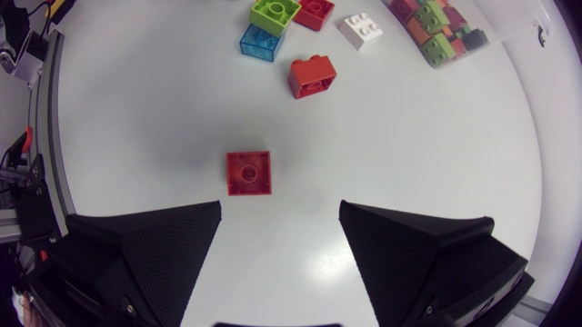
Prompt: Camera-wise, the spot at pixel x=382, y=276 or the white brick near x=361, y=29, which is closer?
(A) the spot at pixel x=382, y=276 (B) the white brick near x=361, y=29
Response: A

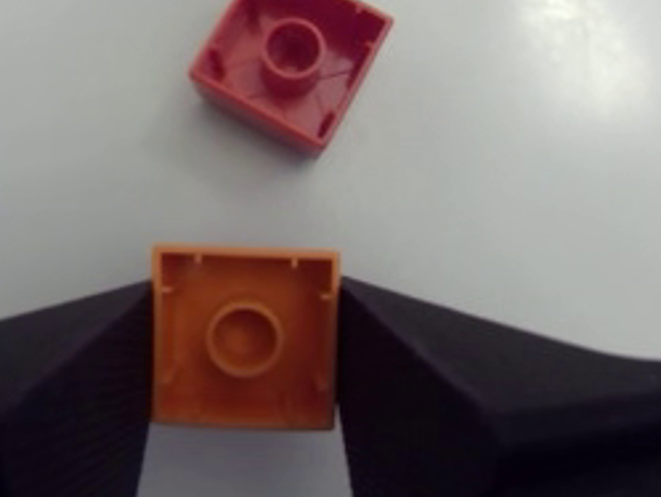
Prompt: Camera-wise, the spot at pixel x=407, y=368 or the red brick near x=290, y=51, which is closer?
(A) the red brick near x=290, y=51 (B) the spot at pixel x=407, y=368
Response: B

